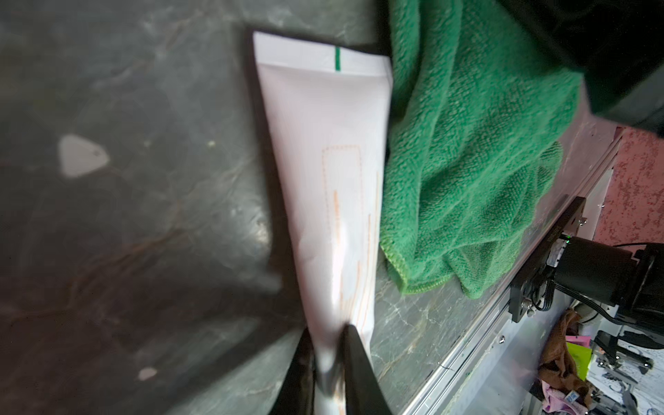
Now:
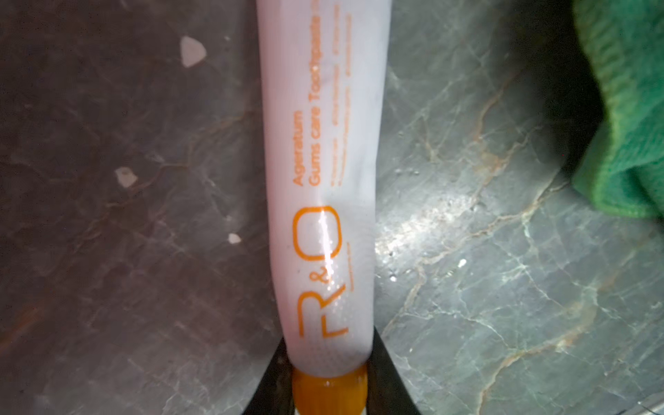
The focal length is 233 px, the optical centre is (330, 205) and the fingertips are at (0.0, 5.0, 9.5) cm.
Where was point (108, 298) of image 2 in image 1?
out of view
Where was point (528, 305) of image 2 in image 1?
[397, 332]
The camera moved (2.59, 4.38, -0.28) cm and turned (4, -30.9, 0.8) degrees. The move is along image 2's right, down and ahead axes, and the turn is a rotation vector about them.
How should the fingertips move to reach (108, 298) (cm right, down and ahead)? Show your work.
Match in image 1: out of view, so can't triangulate
Depth by eye: about 9.3 cm
Right of the camera: about -8.9 cm
Down from the camera: about 3.5 cm
Offset = (right, down, depth) - fingertips = (-8.9, 3.5, 9.3) - (0.0, 5.0, 9.5) = (-8.9, -1.5, -0.2) cm
Would the fingertips close on that exact spot? no
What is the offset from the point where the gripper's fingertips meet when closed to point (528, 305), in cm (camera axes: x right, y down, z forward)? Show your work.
Match in image 1: (397, 332)
Lens distortion: small
With the camera's turn undone = (397, 332) rotated by (-4, 30.9, -0.8) degrees = (593, 413)
Disparity in y = 413 - 305 = 108 px
Pixels from centre = 413 - 205 = 208 px
Depth = (focal length * move down - pixels from centre * move ahead) / disparity = (233 * 4.38 - 208 * (-0.28)) / 108 = (1020.54 - (-58.24)) / 108 = 1078.78 / 108 = 10.0 cm
Right of the camera: about 8.6 cm
Down from the camera: about 4.0 cm
Offset = (right, down, depth) - fingertips = (8.6, 4.0, 10.0) - (0.0, 5.0, 9.5) = (8.6, -1.0, 0.5) cm
Would the fingertips close on that exact spot? no
